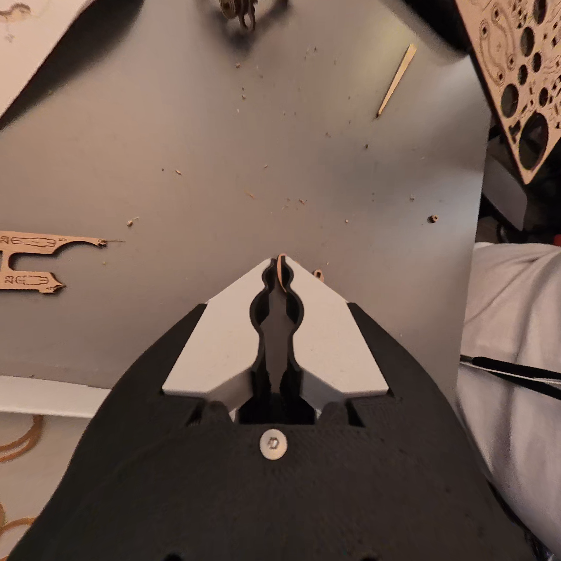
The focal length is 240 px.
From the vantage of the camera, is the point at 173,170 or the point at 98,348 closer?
the point at 98,348

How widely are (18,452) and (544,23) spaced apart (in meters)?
0.34

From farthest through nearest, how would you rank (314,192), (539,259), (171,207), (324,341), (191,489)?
(539,259) → (314,192) → (171,207) → (324,341) → (191,489)

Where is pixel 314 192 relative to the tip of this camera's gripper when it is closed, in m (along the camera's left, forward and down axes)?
(-0.027, 0.030, -0.054)

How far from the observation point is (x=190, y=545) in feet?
0.12

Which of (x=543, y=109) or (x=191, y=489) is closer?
(x=191, y=489)

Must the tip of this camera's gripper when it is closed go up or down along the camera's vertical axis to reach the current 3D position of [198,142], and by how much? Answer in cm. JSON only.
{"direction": "up", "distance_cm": 7.7}

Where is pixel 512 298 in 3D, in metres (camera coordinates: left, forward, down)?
(-0.273, 0.277, 0.021)

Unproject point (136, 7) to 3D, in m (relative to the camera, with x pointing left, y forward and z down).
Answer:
(0.093, 0.152, -0.176)

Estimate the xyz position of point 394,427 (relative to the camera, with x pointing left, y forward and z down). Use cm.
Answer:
(-2.7, 5.6, 3.5)

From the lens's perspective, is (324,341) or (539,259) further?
(539,259)

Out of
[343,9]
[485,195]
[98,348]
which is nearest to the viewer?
[98,348]

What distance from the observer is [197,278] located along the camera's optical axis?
5.76 inches

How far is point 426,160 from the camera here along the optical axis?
0.23 metres

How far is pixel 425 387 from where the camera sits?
2.56 inches

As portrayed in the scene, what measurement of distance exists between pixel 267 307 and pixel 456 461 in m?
0.08

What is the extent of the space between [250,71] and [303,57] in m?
0.05

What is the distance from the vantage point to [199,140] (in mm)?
156

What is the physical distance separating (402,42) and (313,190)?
20.7cm

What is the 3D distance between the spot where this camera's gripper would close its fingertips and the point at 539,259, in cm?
34.2

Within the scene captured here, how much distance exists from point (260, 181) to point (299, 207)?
0.110ft

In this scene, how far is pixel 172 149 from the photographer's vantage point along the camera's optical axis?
0.492 ft

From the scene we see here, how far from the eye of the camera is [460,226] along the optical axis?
9.41 inches

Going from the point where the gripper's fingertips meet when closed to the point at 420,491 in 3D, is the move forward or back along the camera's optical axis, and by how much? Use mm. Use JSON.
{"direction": "back", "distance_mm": 109}

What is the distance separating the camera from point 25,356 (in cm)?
11.5

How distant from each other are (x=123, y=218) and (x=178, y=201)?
3.2 centimetres

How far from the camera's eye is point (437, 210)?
0.23 meters
